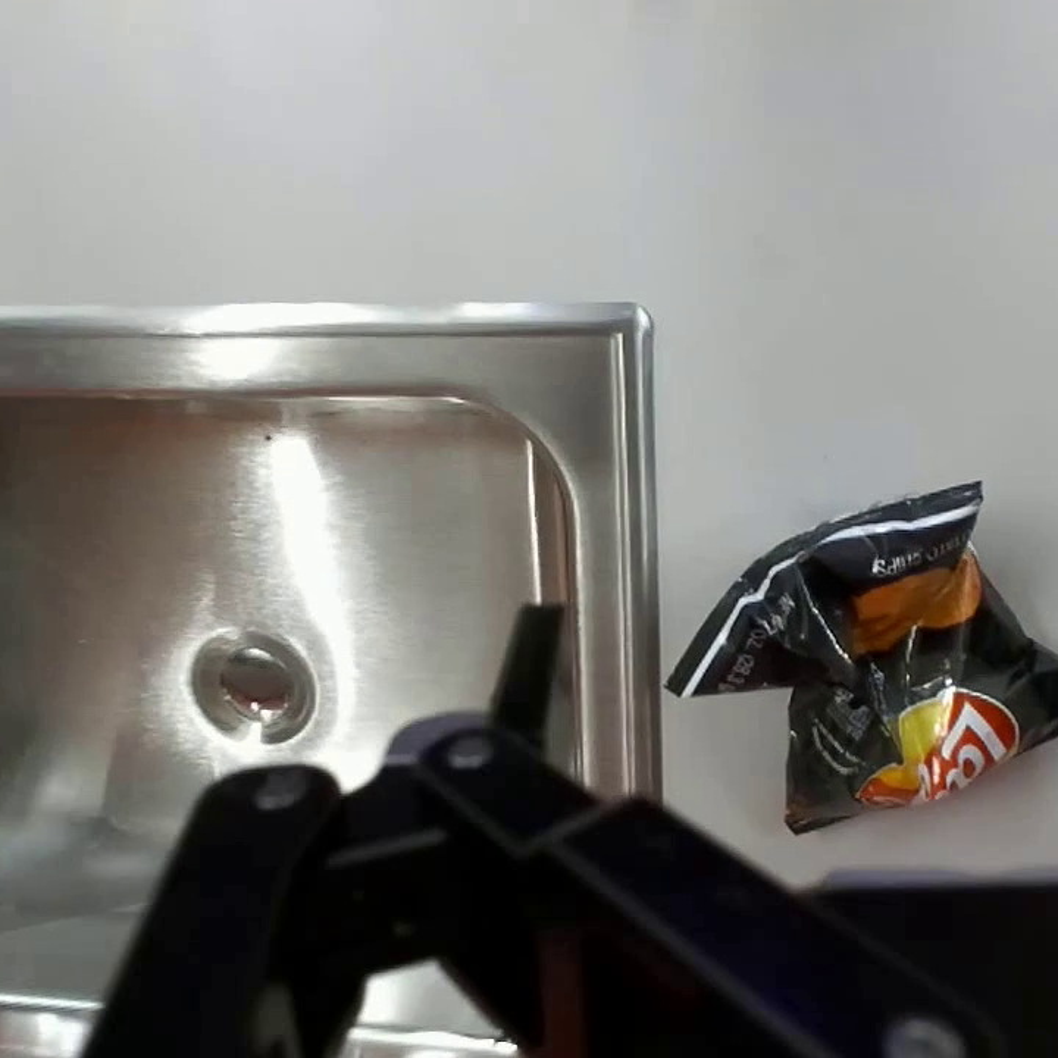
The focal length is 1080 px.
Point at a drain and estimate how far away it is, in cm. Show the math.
Pixel: (252, 678)
Endpoints: (192, 674), (314, 697)
Span in the image = sqrt((314 - 192)**2 + (697 - 674)**2) = 124 px
Actual span ~ 6.6 cm
Distance from the camera = focal length * actual span / span in the image = 1080 * 6.6 / 124 = 57.5 cm
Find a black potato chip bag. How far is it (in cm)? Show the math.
Pixel: (864, 619)
Endpoints: (795, 536), (945, 794)
Span in the image = sqrt((945 - 795)**2 + (794 - 536)**2) = 298 px
Actual span ~ 10.1 cm
Distance from the camera = focal length * actual span / span in the image = 1080 * 10.1 / 298 = 36.6 cm
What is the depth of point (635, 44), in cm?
36.2
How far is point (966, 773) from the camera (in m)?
0.37
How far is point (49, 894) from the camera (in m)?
0.59
